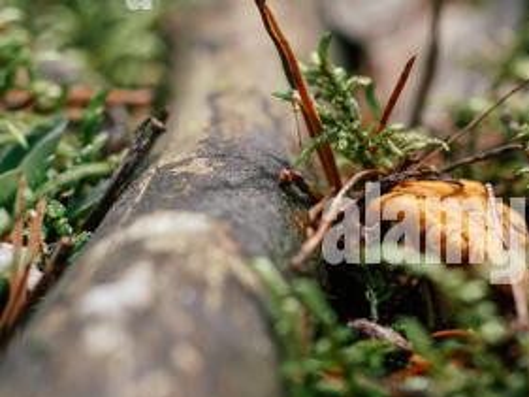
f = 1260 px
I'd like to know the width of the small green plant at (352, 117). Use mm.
About 27 millimetres across.
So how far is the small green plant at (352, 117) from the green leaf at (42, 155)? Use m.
0.089 metres or so.
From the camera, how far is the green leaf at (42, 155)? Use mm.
Roughly 353 millimetres.
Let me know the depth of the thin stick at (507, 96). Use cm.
Estimated at 32.6 centimetres.
